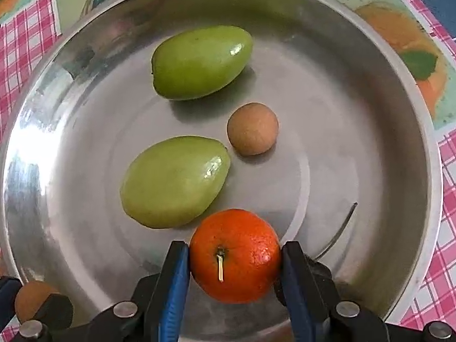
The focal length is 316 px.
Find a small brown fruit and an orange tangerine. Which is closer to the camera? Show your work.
Small brown fruit: at (252, 128), depth: about 14.4 cm
Orange tangerine: at (234, 263), depth: about 10.6 cm
Comparison: 10.6 < 14.4
Closer: orange tangerine
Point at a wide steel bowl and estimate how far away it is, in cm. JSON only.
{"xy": [412, 104], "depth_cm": 12.7}
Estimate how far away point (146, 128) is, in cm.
17.2
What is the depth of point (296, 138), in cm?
16.2
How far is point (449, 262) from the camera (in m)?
0.137
